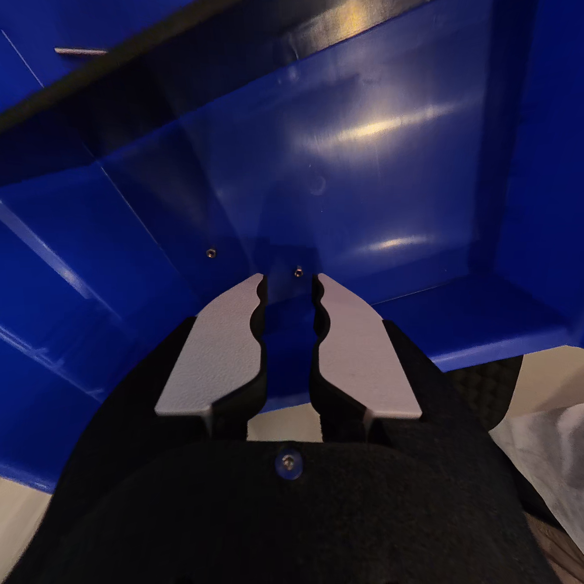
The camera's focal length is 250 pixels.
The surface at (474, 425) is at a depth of 6.1 centimeters.
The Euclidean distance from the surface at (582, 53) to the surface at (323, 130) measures 8.6 centimeters.
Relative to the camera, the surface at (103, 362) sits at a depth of 9.3 centimeters.
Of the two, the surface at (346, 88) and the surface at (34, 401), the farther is the surface at (346, 88).
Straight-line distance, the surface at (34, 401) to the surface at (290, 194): 12.2 centimeters.
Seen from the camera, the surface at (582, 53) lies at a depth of 8.0 centimeters.
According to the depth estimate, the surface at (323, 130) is 10.8 centimeters from the camera.
